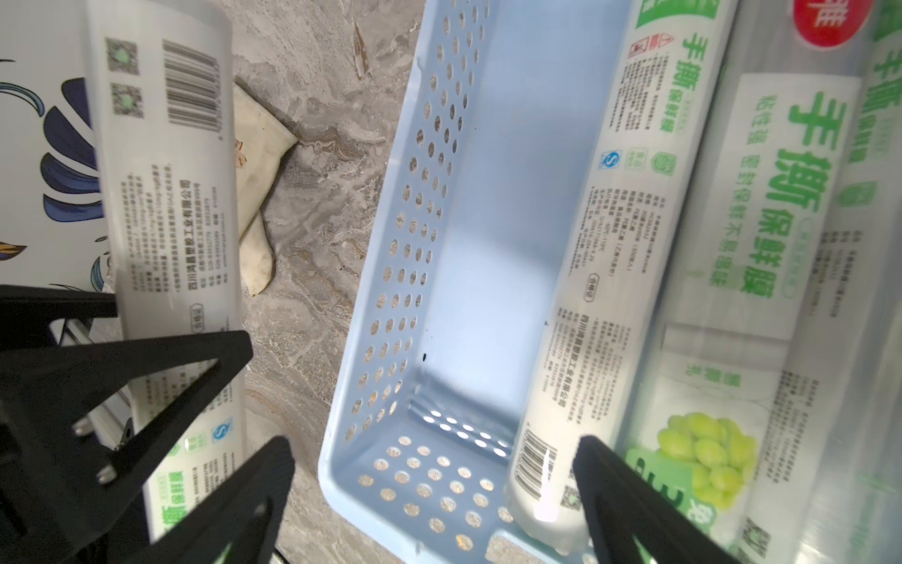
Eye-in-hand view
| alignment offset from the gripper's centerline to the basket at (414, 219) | left 1.7 centimeters, up 3.0 centimeters |
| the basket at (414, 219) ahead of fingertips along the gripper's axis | 13.0 centimeters |
